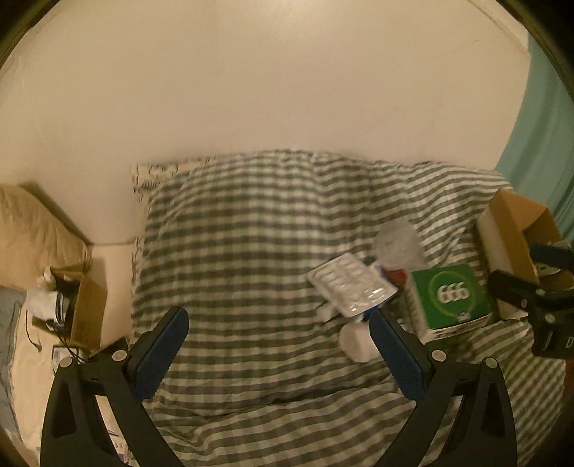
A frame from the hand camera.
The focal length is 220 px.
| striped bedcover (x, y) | (x=233, y=252) |
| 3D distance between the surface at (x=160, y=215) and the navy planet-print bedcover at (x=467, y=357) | not in frame |
